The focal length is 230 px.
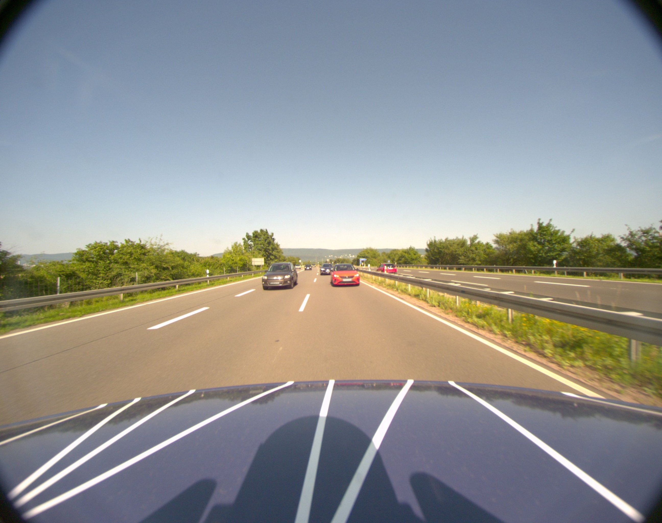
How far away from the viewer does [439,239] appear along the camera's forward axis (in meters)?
45.2

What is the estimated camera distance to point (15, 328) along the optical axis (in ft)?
22.5

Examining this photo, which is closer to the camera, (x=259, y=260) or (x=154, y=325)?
(x=154, y=325)

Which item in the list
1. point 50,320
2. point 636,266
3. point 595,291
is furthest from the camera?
point 636,266

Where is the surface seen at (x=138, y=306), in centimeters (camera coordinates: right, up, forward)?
(-901, -195, 1079)

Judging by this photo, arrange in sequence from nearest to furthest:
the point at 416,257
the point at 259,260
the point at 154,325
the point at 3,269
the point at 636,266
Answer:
1. the point at 154,325
2. the point at 3,269
3. the point at 636,266
4. the point at 259,260
5. the point at 416,257

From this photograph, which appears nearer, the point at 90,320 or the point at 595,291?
the point at 90,320

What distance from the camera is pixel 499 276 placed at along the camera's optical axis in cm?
2088

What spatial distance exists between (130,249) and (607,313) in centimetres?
2353

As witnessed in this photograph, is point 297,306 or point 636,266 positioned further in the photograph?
point 636,266

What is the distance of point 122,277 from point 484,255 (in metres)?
40.3

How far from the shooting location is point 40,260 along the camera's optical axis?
10.6 meters

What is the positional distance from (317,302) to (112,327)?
660cm

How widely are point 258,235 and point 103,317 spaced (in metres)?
42.1

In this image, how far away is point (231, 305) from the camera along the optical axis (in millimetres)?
9779

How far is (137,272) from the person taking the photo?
1440 centimetres

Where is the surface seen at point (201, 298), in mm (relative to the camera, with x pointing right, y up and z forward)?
(-7004, -1851, 12424)

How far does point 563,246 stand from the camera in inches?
910

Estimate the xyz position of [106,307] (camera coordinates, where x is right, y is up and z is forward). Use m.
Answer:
(-9.51, -1.83, 9.79)

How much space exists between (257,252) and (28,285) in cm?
3450

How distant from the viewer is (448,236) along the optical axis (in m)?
40.1

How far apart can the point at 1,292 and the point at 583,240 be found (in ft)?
122

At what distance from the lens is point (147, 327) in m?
6.76
